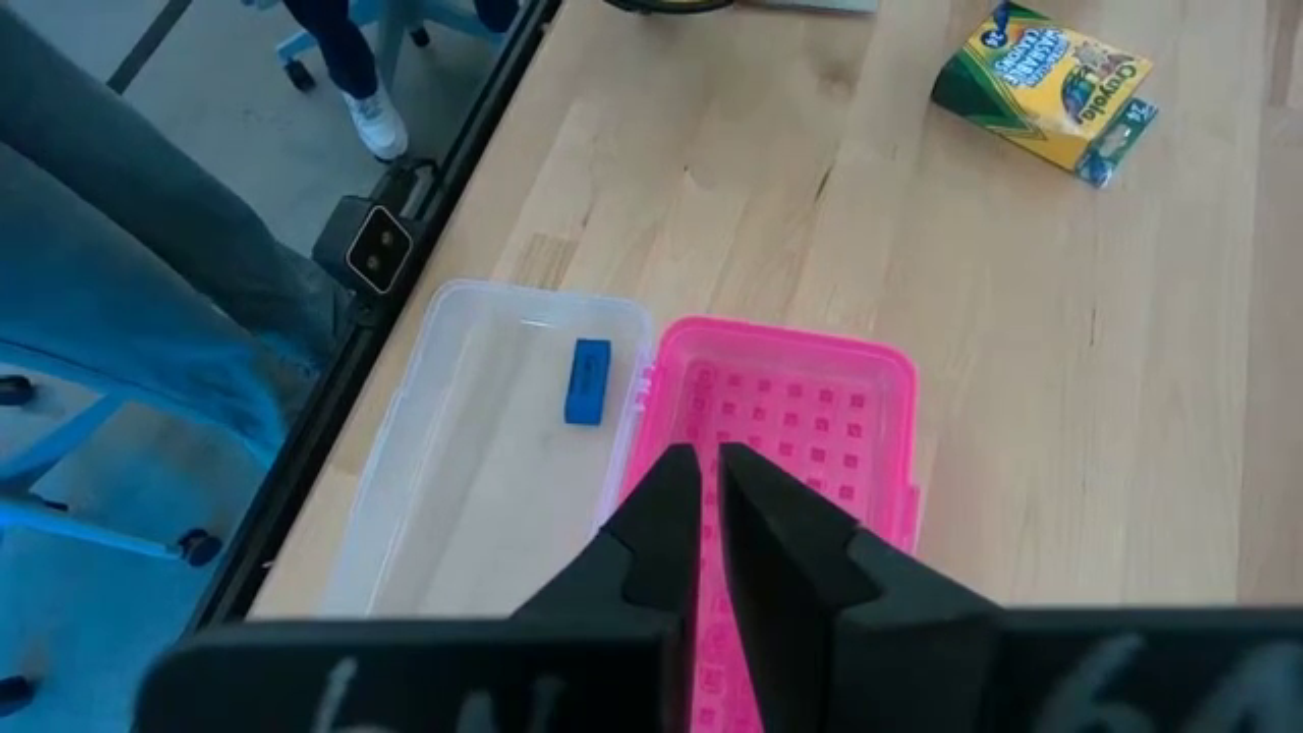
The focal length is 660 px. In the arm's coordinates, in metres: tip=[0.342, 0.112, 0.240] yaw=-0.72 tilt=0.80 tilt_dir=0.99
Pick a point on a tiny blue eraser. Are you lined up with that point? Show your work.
Tiny blue eraser: pixel (591, 367)
Where the gripper would land if lowered straight down: (735, 605)
Gap right in the image ≈ -0.075 m
Gap up in the image ≈ 0.128 m
Image right, in the arm's axes = (cos(yaw), sin(yaw)) = (cos(-0.72), sin(-0.72)) = (0.752, -0.659)
Image up, in the arm's axes = (-sin(yaw), cos(yaw)) = (0.659, 0.752)
Move = gap right × image right + gap up × image up = -0.075 × (0.752, -0.659) + 0.128 × (0.659, 0.752) = (0.028, 0.146) m
Target = tip + move = (0.342, 0.112) + (0.028, 0.146) = (0.370, 0.258) m
Length of the move = √(0.028² + 0.146²) = 0.149 m
Lined up (within 0.02 m)? 0.149 ≥ 0.02, so no
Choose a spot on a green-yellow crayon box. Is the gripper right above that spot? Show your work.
Green-yellow crayon box: pixel (1039, 82)
Where the gripper would land if lowered straight down: (735, 605)
Gap right in the image ≈ 0.197 m
Gap up in the image ≈ 0.290 m
Image right, in the arm's axes = (cos(yaw), sin(yaw)) = (cos(-0.72), sin(-0.72)) = (0.752, -0.659)
Image up, in the arm's axes = (-sin(yaw), cos(yaw)) = (0.659, 0.752)
Move = gap right × image right + gap up × image up = 0.197 × (0.752, -0.659) + 0.290 × (0.659, 0.752) = (0.339, 0.088) m
Target = tip + move = (0.342, 0.112) + (0.339, 0.088) = (0.681, 0.200) m
Length of the move = √(0.339² + 0.088²) = 0.350 m
Lined up (within 0.02 m)? 0.350 ≥ 0.02, so no
